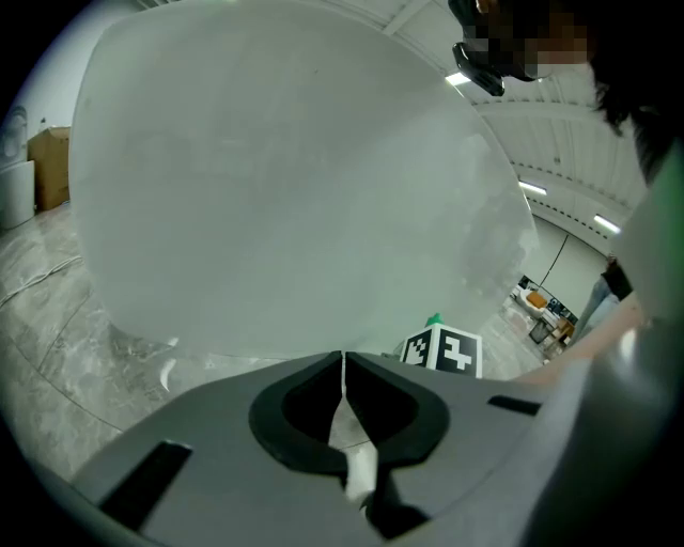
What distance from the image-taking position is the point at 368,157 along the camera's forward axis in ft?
2.353

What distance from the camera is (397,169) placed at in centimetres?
78.6

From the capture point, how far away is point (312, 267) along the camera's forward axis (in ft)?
2.767

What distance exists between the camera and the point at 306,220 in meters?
0.732

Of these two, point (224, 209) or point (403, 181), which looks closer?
point (224, 209)

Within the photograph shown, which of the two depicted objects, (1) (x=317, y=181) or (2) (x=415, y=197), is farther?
(2) (x=415, y=197)

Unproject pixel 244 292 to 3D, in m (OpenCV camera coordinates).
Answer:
(-0.503, 0.091, 0.765)

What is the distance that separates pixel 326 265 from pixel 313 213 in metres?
0.281

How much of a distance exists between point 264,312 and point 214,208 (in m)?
0.583

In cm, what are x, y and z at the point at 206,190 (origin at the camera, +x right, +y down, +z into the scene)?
(-58.3, -36.6, 53.5)

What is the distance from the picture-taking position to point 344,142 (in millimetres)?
651

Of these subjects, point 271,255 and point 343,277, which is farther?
point 343,277

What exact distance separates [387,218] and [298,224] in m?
0.484

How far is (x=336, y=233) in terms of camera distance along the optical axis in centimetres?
81.3

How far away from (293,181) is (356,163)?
1.039 feet

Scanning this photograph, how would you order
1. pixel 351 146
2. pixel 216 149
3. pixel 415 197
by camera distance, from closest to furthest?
pixel 216 149, pixel 351 146, pixel 415 197

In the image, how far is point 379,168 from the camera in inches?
29.43

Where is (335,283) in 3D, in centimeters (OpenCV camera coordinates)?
(-3.5, 5.2, 92.1)

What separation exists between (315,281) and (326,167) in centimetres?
58.1

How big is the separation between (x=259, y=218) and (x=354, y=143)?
1.931 ft

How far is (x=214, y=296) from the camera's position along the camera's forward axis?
71.5cm

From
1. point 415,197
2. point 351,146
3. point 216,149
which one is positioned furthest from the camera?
point 415,197

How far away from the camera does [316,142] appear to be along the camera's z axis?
0.613 meters
